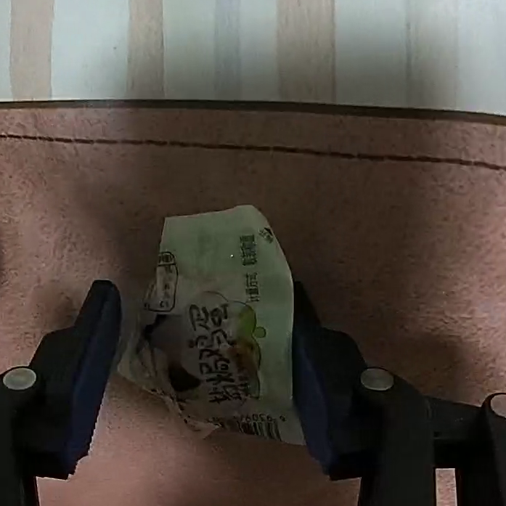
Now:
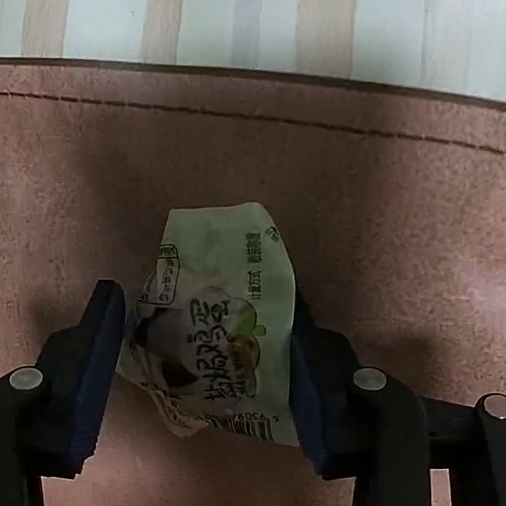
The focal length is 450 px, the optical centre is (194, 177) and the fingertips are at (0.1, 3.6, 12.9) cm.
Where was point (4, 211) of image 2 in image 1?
[14, 247]
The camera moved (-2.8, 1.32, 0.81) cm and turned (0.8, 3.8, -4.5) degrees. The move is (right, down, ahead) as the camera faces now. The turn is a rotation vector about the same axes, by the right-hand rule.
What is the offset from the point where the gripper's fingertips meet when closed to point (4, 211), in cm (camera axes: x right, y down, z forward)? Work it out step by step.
In image 1: (14, 247)
Lens distortion: too large to triangulate
Depth ~ 14.3 cm
Right of the camera ~ -6.5 cm
Down from the camera ~ 1.1 cm
Offset = (right, down, depth) - fingertips = (-6.5, 1.1, 14.3) - (0.1, 3.6, 12.9) = (-6.6, -2.5, 1.4) cm
Would closing now pinch that exact spot? no
